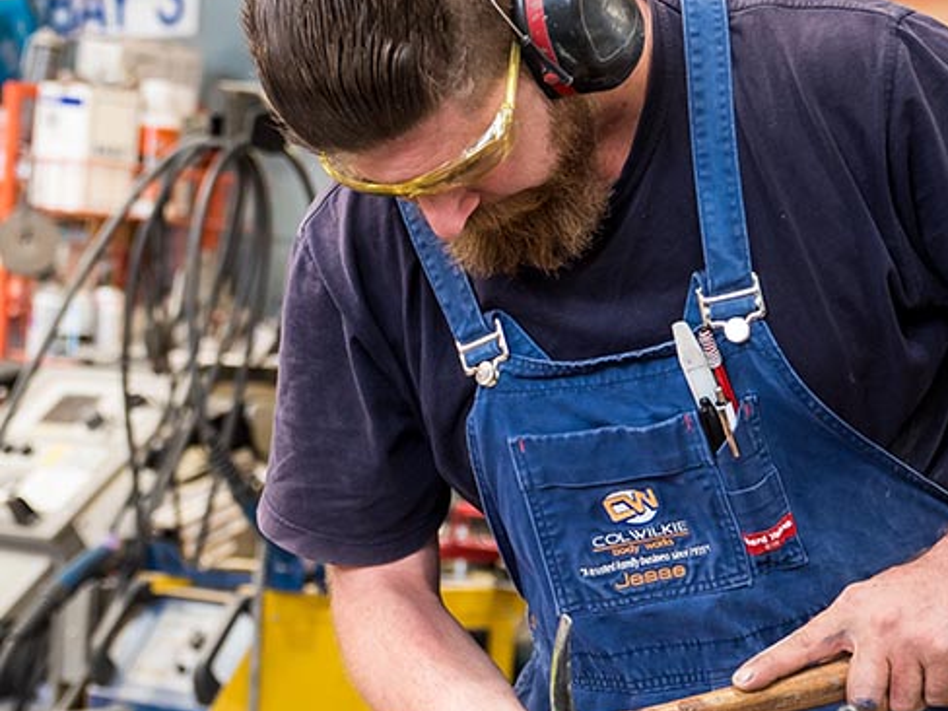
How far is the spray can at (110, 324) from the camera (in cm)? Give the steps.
Edge pixels: (108, 284), (108, 363)
Actual size ≈ 18.2 cm
Apparent size = 363 - 284 = 79 px
Focal length ≈ 1940 px
Distance from the camera = focal length * actual size / apparent size = 1940 * 18.2 / 79 = 446.9 cm
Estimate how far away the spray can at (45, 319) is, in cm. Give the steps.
Edge pixels: (52, 281), (26, 359)
Actual size ≈ 19.4 cm
Apparent size = sqrt((52 - 26)^2 + (359 - 281)^2) = 82 px
Distance from the camera = focal length * actual size / apparent size = 1940 * 19.4 / 82 = 459.0 cm
